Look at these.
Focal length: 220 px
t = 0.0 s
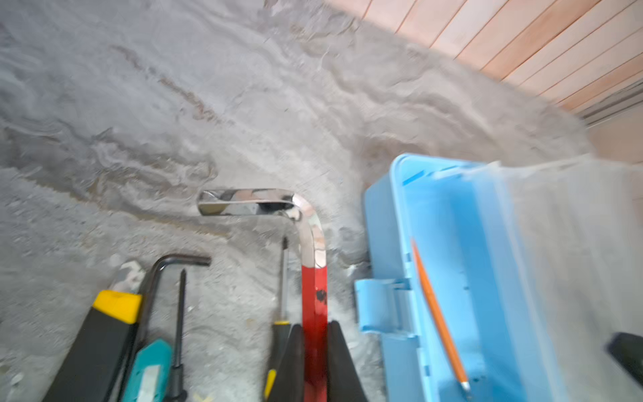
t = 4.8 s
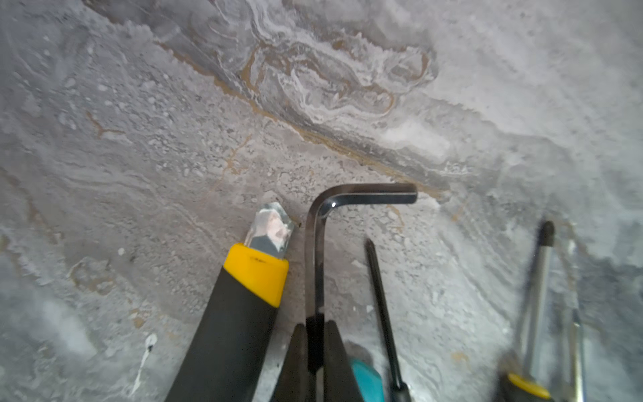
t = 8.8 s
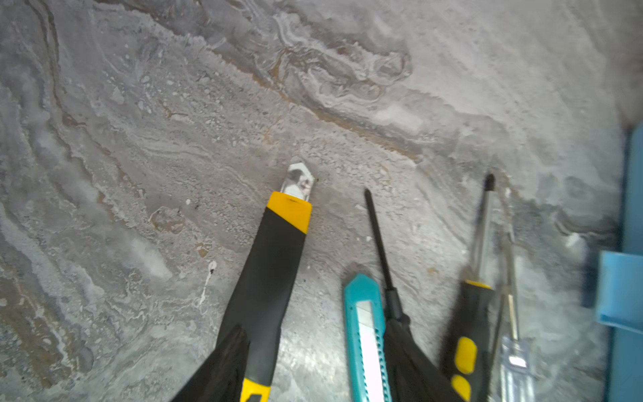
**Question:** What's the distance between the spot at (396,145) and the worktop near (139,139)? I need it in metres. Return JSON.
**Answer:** {"estimate_m": 0.177}

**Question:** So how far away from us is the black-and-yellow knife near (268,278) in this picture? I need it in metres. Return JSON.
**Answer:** {"estimate_m": 0.139}

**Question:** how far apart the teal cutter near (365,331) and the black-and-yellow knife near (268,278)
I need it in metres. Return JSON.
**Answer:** {"estimate_m": 0.071}

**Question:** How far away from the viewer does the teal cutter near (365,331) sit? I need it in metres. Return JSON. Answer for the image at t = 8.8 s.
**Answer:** {"estimate_m": 0.147}

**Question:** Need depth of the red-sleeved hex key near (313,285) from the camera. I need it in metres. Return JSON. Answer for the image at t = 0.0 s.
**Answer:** {"estimate_m": 0.088}

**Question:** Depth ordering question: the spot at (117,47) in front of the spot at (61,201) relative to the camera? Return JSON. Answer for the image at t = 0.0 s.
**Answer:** {"estimate": false}

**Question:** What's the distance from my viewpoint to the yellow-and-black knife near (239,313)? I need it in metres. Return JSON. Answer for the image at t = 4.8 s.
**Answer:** {"estimate_m": 0.099}

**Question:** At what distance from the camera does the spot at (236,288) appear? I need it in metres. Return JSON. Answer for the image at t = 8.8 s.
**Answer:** {"estimate_m": 0.140}

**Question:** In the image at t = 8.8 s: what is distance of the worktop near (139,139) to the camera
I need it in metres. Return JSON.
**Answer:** {"estimate_m": 0.150}

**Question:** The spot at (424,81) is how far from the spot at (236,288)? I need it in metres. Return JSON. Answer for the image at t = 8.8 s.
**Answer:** {"estimate_m": 0.189}

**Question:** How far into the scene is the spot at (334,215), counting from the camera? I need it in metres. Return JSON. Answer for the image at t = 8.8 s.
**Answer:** {"estimate_m": 0.159}

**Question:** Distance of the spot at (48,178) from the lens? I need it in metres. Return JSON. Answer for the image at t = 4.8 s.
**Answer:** {"estimate_m": 0.110}

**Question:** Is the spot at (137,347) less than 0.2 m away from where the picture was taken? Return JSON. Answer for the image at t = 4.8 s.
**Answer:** {"estimate": true}

